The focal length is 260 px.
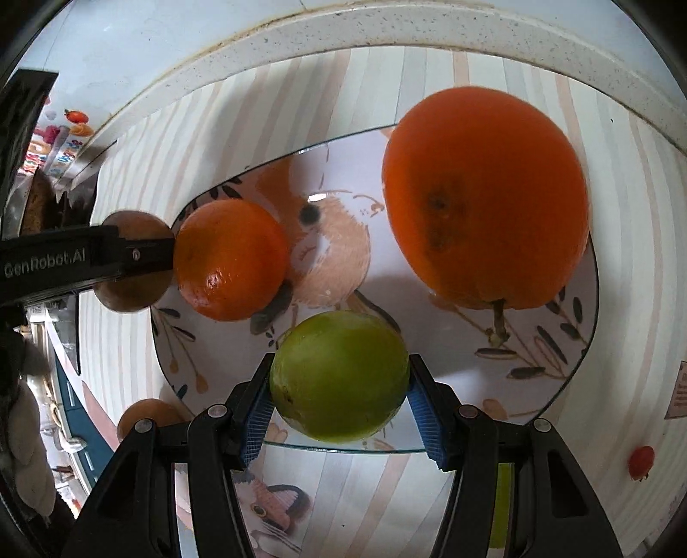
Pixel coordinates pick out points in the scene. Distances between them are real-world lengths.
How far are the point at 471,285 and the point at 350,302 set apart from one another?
0.255ft

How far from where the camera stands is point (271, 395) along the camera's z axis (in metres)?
0.092

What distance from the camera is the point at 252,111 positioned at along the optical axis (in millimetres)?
180

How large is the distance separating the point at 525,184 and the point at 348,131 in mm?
135

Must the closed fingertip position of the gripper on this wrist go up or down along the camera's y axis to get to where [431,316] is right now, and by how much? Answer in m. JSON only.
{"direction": "up", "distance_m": 0.024}

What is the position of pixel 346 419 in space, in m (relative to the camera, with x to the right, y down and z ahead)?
(0.001, 0.041, 0.079)

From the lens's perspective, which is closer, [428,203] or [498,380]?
[428,203]

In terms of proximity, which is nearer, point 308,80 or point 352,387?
point 352,387

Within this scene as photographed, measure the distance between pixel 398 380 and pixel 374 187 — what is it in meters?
0.099

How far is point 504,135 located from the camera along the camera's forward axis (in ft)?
0.166

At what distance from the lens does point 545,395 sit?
0.291 feet

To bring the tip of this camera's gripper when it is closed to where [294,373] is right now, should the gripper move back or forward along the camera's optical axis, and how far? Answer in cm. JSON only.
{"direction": "back", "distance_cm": 4.8}

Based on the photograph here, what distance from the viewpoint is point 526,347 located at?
0.343ft

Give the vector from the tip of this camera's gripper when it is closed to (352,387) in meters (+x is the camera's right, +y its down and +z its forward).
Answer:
(0.002, -0.007, -0.051)

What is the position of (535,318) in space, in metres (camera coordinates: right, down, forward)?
(0.095, 0.013, 0.104)

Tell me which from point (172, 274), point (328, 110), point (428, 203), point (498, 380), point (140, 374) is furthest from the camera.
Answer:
point (140, 374)

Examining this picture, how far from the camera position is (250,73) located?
18.7cm

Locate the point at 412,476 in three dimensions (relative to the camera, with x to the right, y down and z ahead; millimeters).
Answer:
(43, 113, 129)

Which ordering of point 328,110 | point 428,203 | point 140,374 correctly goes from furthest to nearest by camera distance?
point 140,374
point 328,110
point 428,203

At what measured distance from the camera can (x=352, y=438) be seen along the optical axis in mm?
83

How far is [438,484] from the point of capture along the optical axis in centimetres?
12.4

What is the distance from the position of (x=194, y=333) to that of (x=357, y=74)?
230 millimetres

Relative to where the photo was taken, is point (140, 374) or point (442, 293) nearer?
point (442, 293)

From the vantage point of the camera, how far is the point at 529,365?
10.1 cm

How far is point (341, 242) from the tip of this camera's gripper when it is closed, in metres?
0.064

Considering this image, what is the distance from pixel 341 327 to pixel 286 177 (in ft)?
0.319

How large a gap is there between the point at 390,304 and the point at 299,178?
85 mm
